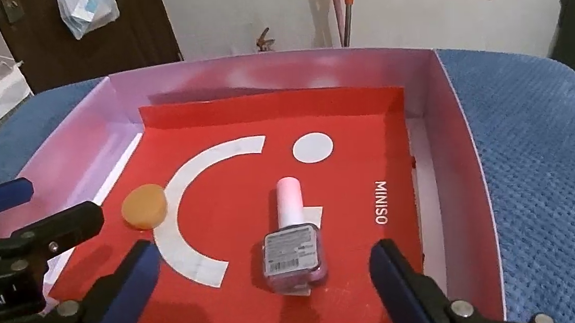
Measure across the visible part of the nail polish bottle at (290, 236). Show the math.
Actual size ≈ 3.2 cm
Endpoints: (265, 236), (320, 236)
Size in the image = 320 − 265 = 55 px
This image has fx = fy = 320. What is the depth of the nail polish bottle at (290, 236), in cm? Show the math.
Distance = focal length × actual size / size in the image = 320 × 3.2 / 55 = 18.6 cm
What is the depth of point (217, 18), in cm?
133.6
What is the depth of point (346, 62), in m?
0.238
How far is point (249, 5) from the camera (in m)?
1.260
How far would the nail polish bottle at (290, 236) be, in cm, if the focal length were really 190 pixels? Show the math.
Distance = focal length × actual size / size in the image = 190 × 3.2 / 55 = 11.1 cm
